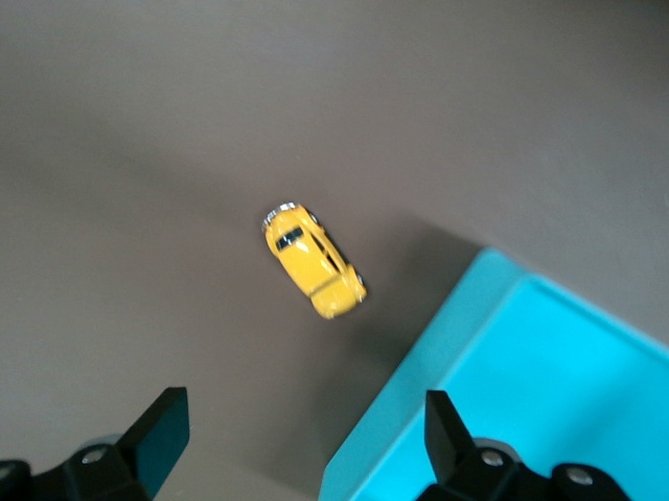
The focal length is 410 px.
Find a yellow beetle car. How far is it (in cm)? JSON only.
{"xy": [330, 282], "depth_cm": 34.2}
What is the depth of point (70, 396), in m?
0.410
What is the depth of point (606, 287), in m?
0.355
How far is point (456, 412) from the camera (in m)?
0.129
